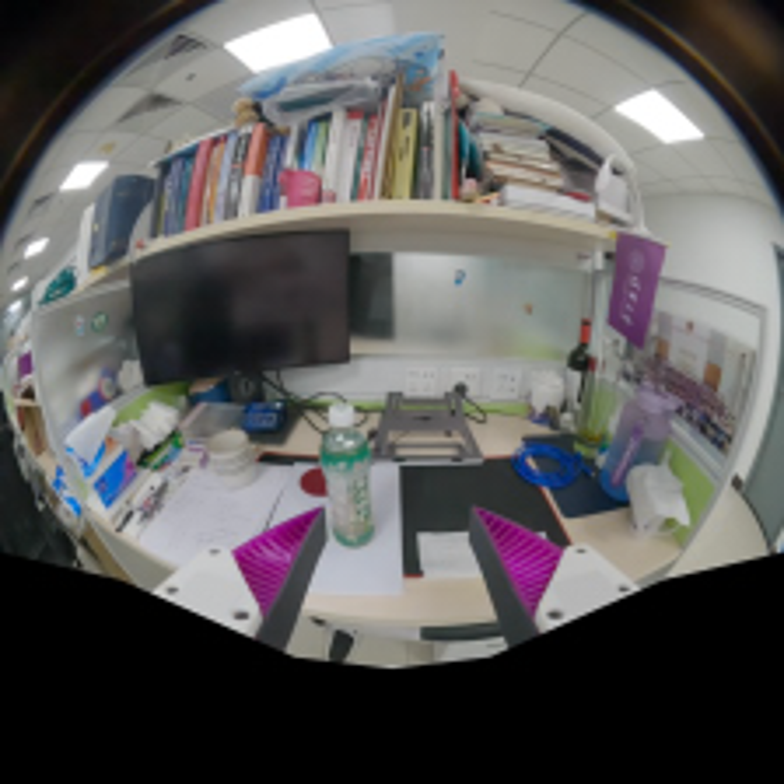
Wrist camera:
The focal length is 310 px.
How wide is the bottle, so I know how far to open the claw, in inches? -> approximately 2 inches
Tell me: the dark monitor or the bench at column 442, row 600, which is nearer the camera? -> the bench
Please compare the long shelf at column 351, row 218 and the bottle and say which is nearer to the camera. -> the bottle
